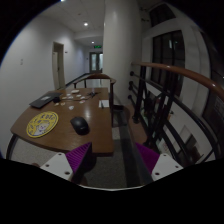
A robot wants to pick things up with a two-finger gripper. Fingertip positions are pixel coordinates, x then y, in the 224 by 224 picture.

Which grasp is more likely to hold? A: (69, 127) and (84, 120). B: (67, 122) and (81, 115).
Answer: A

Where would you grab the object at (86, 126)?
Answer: [[70, 129], [88, 122]]

